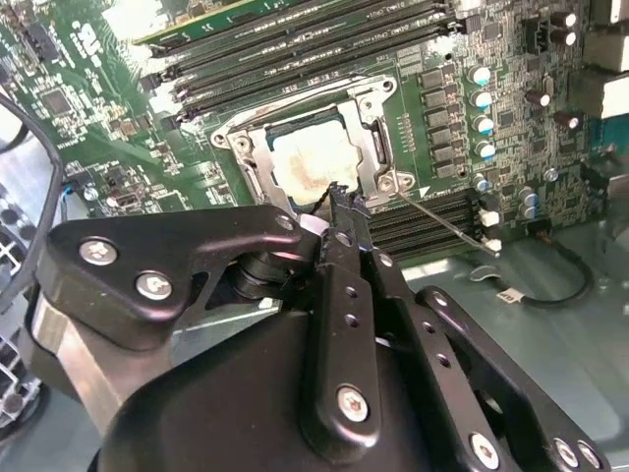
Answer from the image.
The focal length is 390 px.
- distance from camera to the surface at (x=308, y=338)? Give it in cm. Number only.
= 8
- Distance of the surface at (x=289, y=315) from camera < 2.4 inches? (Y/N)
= N
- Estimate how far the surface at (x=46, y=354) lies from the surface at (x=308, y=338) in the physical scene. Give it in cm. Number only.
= 5
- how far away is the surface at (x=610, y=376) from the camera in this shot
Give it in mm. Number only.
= 168
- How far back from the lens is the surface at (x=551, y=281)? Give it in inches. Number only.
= 9
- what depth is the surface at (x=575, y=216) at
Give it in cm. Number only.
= 24
